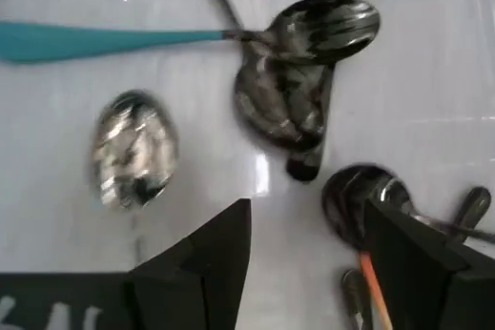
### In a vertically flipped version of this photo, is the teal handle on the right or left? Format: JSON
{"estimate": "left"}

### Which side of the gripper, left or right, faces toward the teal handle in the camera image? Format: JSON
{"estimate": "left"}

